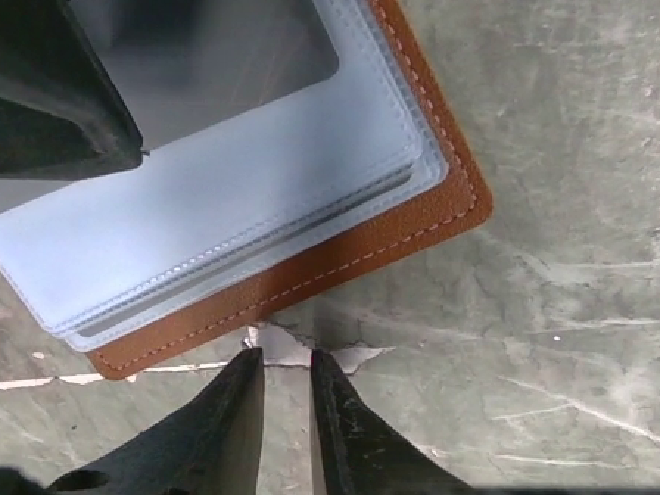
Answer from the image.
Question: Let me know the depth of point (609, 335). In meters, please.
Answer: 0.139 m

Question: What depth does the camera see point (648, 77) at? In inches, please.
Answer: 4.5 in

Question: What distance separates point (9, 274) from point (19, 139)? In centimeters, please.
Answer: 6.7 cm

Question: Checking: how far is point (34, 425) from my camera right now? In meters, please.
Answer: 0.177 m

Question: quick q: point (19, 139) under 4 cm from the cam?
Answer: No

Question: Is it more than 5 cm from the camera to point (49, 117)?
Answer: Yes

